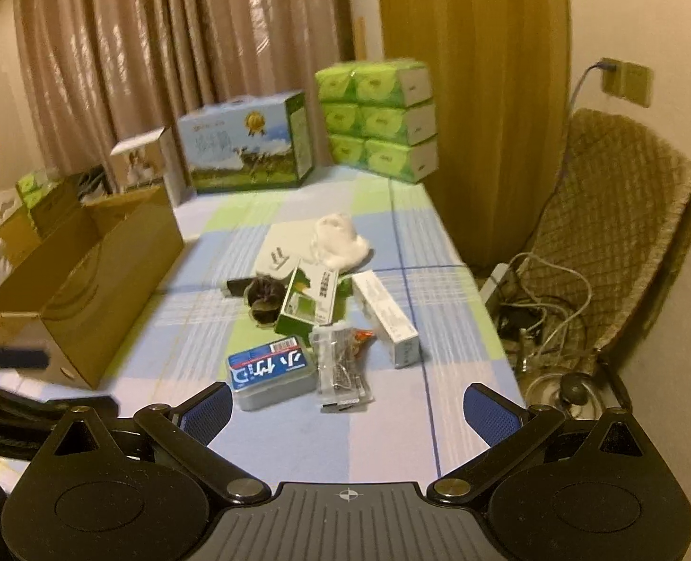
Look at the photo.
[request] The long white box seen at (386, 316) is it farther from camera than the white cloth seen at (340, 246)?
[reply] No
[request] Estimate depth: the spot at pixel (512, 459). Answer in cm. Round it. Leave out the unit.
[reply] 6
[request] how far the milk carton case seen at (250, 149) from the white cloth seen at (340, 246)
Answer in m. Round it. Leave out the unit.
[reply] 0.38
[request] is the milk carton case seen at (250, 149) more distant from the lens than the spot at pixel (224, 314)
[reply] Yes
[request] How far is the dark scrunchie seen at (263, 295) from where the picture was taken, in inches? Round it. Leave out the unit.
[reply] 17
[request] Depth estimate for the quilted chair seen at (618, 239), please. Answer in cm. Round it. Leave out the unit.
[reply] 57
